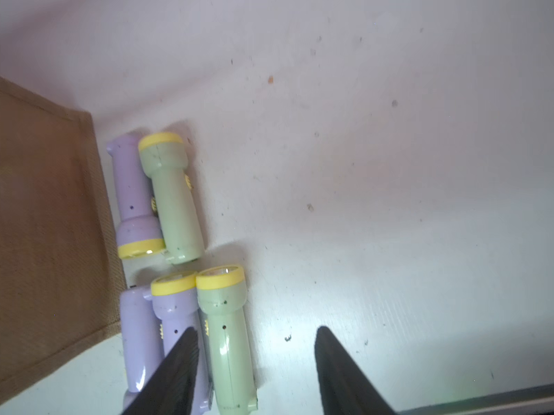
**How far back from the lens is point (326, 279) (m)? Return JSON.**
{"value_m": 0.234}

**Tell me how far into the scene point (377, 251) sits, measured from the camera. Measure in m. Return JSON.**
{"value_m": 0.232}

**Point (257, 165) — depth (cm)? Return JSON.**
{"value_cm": 25.1}

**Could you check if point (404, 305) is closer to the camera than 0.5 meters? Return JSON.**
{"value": true}

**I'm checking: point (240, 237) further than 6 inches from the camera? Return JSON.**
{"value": true}

